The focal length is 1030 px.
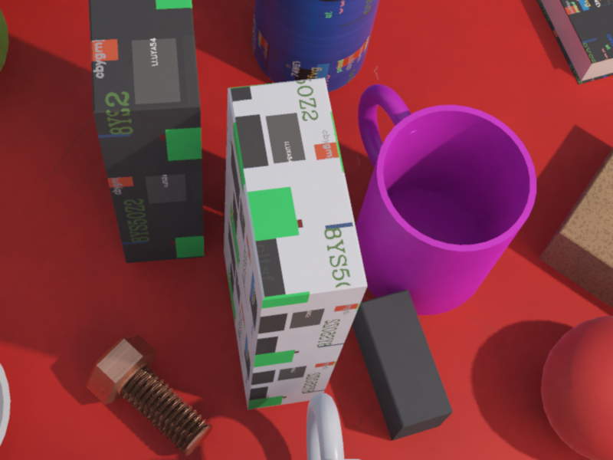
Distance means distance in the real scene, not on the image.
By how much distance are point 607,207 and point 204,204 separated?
213mm

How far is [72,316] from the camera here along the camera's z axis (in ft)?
1.740

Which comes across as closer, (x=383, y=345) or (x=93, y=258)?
(x=383, y=345)

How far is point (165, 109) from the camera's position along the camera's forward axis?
39.8 cm

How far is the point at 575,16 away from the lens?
1.964 feet

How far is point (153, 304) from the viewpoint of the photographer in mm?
536

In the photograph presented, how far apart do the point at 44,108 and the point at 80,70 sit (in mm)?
31

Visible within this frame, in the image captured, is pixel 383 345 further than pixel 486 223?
No

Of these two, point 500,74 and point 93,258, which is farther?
point 500,74

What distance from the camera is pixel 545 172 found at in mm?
585

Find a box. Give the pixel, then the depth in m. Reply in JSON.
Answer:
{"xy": [288, 240], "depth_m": 0.370}

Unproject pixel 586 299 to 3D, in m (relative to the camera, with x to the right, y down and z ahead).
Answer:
(0.151, 0.037, 0.557)

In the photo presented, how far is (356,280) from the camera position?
1.201 ft

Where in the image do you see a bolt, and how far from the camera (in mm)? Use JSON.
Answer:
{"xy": [146, 392], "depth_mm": 495}

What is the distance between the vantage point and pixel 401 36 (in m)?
0.612

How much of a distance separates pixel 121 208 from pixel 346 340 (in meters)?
0.139

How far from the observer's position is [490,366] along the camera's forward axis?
1.766ft

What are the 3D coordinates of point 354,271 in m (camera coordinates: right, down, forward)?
(0.017, 0.015, 0.368)

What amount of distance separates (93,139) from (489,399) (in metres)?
0.254
